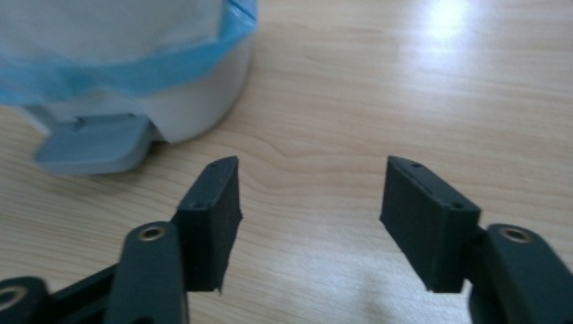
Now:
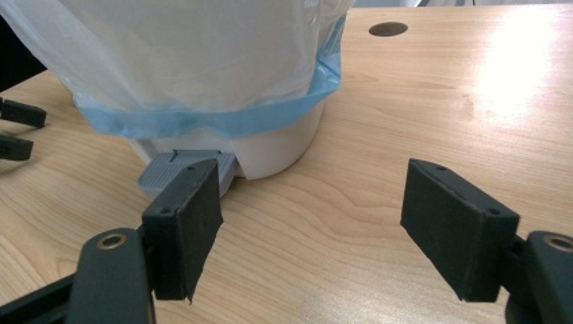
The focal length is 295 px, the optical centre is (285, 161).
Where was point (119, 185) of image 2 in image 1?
[21, 165]
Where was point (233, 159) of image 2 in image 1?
[146, 122]
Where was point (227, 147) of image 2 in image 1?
[139, 109]
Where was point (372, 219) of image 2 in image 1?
[302, 169]
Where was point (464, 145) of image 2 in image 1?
[389, 87]
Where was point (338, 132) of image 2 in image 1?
[267, 85]
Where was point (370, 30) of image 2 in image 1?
out of view
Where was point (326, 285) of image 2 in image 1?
[257, 240]
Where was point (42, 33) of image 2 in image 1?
out of view
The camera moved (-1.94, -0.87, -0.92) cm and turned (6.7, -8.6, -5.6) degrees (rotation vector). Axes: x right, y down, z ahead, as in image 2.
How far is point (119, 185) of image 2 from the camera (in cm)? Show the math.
Match in image 1: (21, 165)
Lens distortion: small
Without the rotation = (21, 165) rotated by (-6.7, 8.6, 5.6) degrees = (90, 176)
Shift in x = 90 - 119 = -29 px
Pixels from centre = 90 - 285 = -195 px
Depth = (focal length * move right - pixels from centre * move ahead) / shift = (295 * (-1.94) - (-195) * (-0.92)) / (-29) = (-572.3 - 179.4) / (-29) = -751.7 / (-29) = 25.9 cm
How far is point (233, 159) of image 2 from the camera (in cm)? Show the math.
Match in image 1: (146, 122)
Lens distortion: small
Without the rotation = (146, 122) rotated by (-6.7, 8.6, 5.6) degrees = (200, 148)
Shift in x = 200 - 233 = -33 px
Pixels from centre = 200 - 285 = -85 px
Depth = (focal length * move right - pixels from centre * move ahead) / shift = (295 * (-1.94) - (-85) * (-0.92)) / (-33) = (-572.3 - 78.2) / (-33) = -650.5 / (-33) = 19.7 cm
